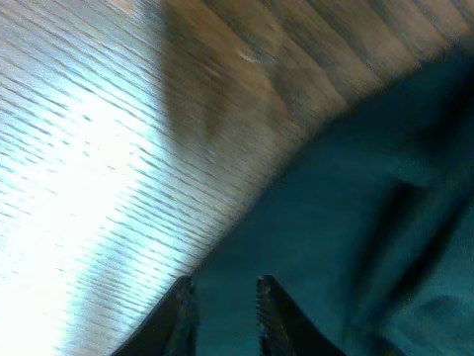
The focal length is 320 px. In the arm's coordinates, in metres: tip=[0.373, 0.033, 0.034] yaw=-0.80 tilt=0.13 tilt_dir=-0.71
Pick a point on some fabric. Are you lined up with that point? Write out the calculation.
Fabric: at (389, 228)
Spot straight below the gripper: (210, 212)
Error right in the image ~ 0.087 m
Error up in the image ~ -0.016 m
Image right, in the arm's axes = (cos(yaw), sin(yaw)) = (cos(-0.80), sin(-0.80)) = (0.697, -0.717)
Image up, in the arm's axes = (-sin(yaw), cos(yaw)) = (0.717, 0.697)
Move = error right * image right + error up * image up = 0.087 * (0.697, -0.717) + (-0.016) * (0.717, 0.697) = (0.049, -0.074) m
Goal = tip + move = (0.373, 0.033) + (0.049, -0.074) = (0.422, -0.041) m
Length of the move = sqrt(0.049**2 + (-0.074)**2) = 0.089 m
Lined up (within 0.02 m)? 0.089 >= 0.02, so no
